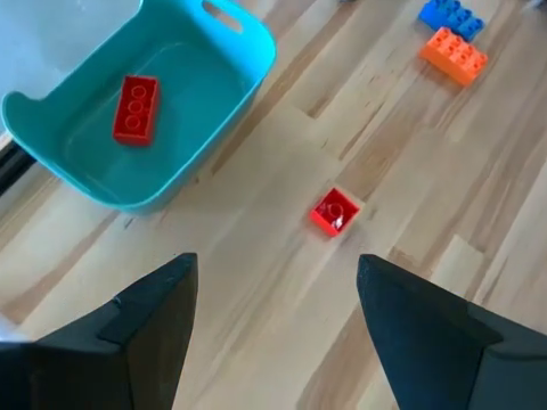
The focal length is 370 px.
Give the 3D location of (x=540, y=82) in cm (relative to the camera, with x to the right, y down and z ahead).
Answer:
(30.6, -14.0, 44.0)

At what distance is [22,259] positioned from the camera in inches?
12.01

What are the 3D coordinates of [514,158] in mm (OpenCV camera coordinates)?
(254, -49, 404)

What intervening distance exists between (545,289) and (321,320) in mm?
221

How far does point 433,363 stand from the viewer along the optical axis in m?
0.073

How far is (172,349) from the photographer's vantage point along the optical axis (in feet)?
0.266

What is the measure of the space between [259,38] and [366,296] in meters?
0.281

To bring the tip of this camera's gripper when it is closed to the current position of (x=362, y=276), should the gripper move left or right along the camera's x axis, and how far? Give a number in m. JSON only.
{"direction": "right", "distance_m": 0.021}

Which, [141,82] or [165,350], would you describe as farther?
[141,82]

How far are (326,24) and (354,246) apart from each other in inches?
10.00

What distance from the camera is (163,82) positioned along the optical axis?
0.366 metres

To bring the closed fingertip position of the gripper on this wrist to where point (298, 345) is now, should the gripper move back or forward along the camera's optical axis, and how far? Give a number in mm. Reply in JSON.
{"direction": "forward", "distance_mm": 207}

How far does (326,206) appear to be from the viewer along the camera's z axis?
339 mm

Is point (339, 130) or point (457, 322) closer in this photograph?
point (457, 322)

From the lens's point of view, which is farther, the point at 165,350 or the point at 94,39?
the point at 94,39

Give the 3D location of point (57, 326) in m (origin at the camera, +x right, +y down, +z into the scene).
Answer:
(-0.180, 0.101, 0.294)

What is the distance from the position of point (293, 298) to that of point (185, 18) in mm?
286

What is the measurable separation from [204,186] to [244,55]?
131 millimetres

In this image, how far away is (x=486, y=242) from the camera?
37.1cm

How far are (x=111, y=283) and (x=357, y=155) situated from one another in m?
0.263

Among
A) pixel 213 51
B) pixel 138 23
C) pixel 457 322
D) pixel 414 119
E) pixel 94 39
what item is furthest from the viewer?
pixel 94 39

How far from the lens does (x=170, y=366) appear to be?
80mm

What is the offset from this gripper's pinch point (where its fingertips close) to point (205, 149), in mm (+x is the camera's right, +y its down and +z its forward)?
(-57, -63, 178)

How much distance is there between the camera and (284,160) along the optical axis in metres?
0.366

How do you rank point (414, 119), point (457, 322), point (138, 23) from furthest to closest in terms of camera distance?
point (414, 119), point (138, 23), point (457, 322)

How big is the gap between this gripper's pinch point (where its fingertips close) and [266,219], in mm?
236

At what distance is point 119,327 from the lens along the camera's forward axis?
0.062m
